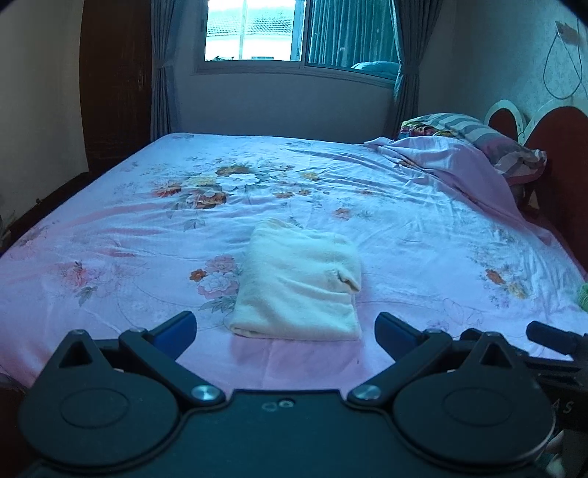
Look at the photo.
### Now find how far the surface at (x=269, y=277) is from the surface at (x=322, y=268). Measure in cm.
9.4

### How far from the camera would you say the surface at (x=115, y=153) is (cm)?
208.4

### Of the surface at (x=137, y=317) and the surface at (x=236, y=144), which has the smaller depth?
surface at (x=137, y=317)

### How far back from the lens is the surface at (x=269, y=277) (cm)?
42.2

